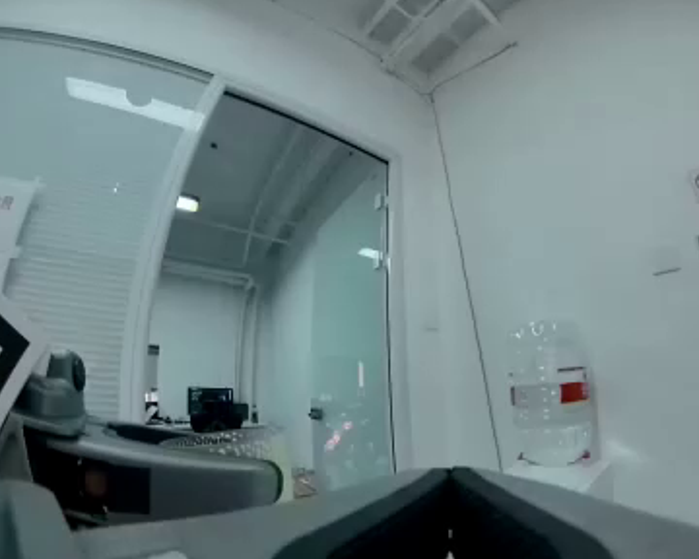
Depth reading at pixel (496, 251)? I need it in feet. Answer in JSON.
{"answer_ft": 3.9}
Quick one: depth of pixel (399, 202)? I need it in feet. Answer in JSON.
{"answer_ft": 5.1}
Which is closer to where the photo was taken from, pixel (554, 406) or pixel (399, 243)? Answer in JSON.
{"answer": "pixel (554, 406)"}
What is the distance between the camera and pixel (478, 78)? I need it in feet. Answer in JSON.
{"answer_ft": 5.3}
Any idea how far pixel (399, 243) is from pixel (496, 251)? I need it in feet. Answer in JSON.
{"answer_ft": 1.6}
